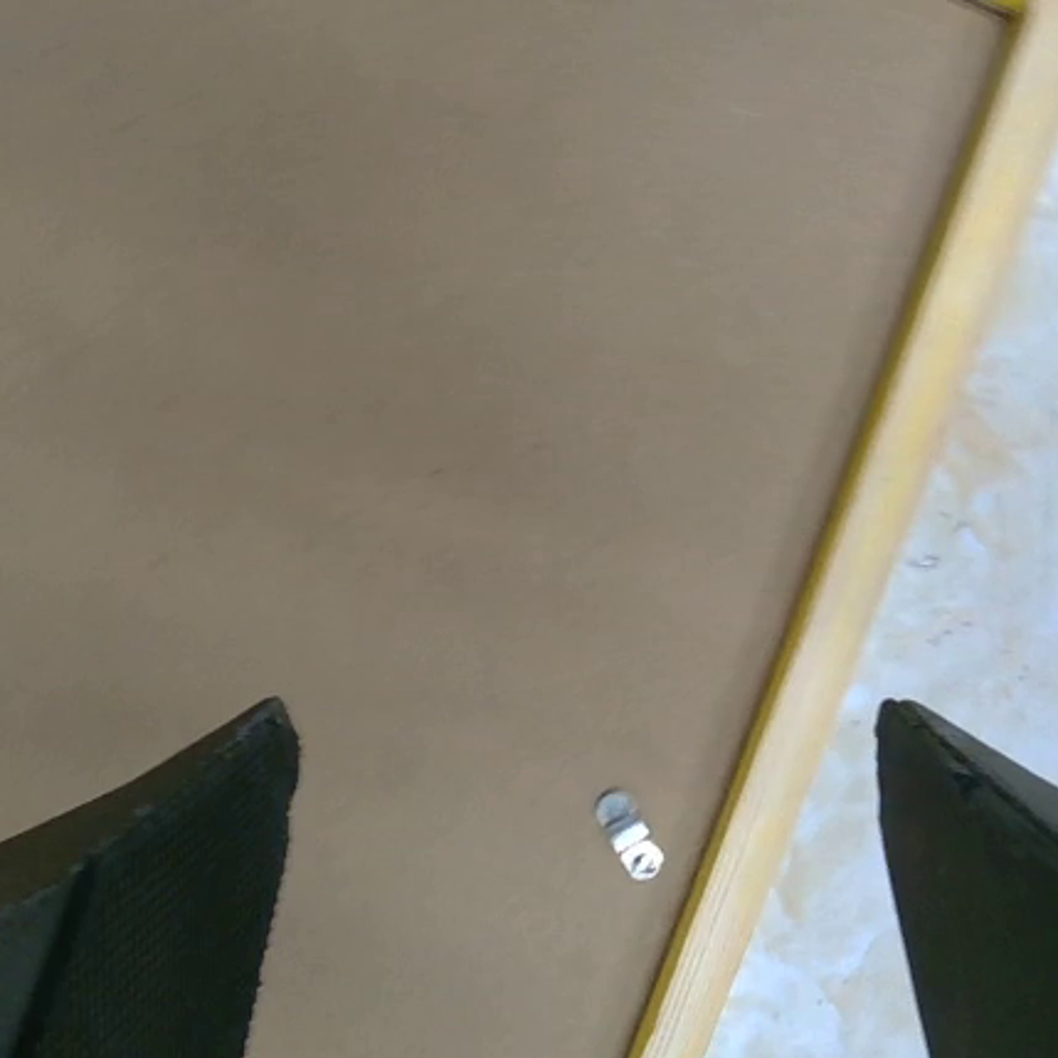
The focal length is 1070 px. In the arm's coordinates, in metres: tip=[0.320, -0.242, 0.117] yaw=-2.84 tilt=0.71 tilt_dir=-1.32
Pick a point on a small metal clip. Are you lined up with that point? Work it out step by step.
Small metal clip: pixel (630, 839)
Where the gripper would land if it went straight down: (572, 611)
Error right in the picture ≈ 0.014 m
Error up in the picture ≈ -0.056 m
Picture right, in the arm's axes = (cos(yaw), sin(yaw)) = (cos(-2.84), sin(-2.84)) = (-0.955, -0.297)
Picture up, in the arm's axes = (-sin(yaw), cos(yaw)) = (0.297, -0.955)
Move = error right · picture right + error up · picture up = 0.014 · (-0.955, -0.297) + (-0.056) · (0.297, -0.955) = (-0.030, 0.049) m
Goal = tip + move = (0.320, -0.242) + (-0.030, 0.049) = (0.290, -0.193) m
Distance to move = √((-0.030)² + 0.049²) = 0.057 m
Lined up (within 0.02 m)? 0.057 ≥ 0.02, so no
